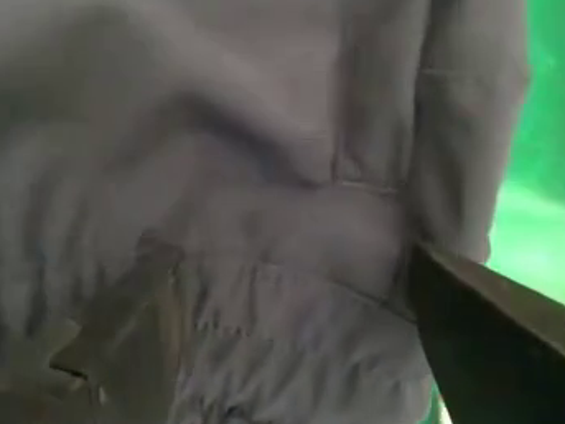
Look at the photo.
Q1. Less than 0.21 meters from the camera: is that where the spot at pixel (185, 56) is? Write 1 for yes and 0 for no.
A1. 1

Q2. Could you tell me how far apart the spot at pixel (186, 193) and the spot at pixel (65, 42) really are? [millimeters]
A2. 42

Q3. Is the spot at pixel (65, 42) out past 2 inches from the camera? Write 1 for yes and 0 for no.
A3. 1

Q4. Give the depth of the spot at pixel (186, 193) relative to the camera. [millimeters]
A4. 123

